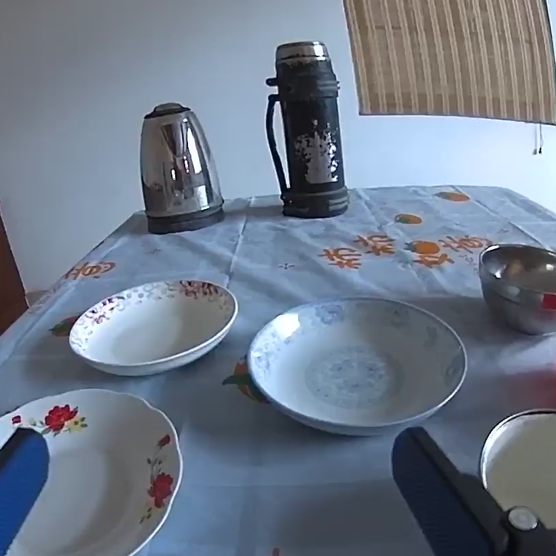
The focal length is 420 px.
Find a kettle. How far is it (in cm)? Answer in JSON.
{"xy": [182, 199], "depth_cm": 77.1}
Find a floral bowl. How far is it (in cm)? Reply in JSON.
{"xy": [149, 328], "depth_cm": 46.2}
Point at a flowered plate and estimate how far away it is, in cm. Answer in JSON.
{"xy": [103, 502], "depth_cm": 24.8}
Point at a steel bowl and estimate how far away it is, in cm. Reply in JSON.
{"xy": [544, 279], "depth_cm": 34.2}
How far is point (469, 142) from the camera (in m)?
1.70
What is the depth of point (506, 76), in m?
1.47
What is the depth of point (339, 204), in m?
0.74
